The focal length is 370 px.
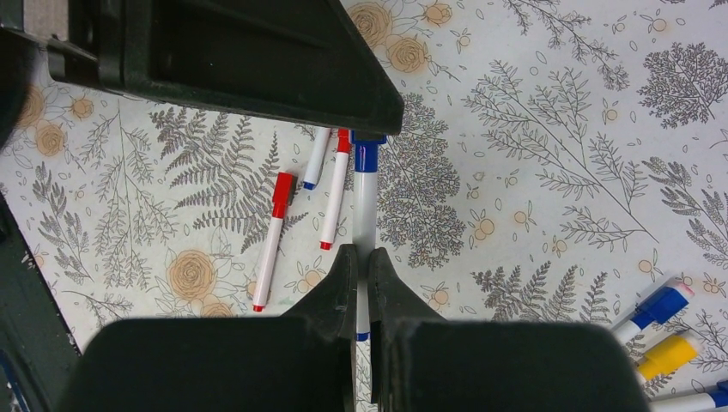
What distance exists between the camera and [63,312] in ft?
0.987

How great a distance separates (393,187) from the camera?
0.903 feet

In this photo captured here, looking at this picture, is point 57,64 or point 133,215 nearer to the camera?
point 57,64

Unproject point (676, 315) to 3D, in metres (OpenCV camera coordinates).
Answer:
(0.208, 0.071, 0.246)

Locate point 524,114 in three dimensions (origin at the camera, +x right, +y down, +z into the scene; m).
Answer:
(0.114, -0.069, 0.267)

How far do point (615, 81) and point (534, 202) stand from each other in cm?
10.3

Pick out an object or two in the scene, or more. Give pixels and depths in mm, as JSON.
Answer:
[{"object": "pen", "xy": [366, 202], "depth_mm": 140}]

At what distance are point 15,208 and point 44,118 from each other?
3.18 inches

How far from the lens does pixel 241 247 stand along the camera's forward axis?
0.939ft

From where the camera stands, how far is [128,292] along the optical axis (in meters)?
0.295

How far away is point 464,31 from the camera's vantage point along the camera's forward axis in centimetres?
27.7

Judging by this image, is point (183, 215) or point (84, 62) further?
point (183, 215)

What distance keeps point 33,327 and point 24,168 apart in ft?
0.440

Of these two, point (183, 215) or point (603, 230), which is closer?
point (603, 230)

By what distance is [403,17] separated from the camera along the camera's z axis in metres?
0.283

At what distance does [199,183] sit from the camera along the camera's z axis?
0.294 m

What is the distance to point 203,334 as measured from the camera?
3.4 cm

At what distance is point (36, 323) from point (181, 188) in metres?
0.167
